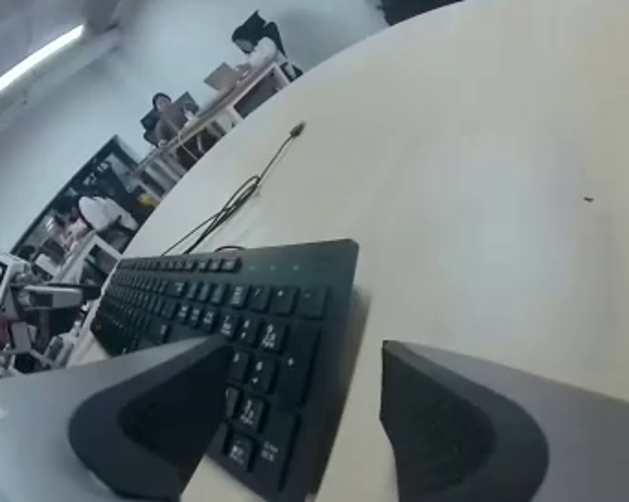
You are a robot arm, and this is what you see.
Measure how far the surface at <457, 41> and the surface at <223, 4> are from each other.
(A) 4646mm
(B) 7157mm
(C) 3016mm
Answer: C
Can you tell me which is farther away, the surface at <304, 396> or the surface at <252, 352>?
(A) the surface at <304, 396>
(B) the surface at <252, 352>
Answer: B
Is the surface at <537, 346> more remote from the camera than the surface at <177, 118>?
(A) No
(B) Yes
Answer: A
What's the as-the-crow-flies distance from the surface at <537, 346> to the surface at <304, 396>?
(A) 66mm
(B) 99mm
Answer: B
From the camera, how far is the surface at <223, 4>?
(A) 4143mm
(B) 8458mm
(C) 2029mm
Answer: C
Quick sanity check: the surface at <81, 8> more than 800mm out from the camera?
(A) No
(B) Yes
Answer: B
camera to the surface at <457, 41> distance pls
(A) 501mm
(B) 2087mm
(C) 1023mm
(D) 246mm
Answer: D
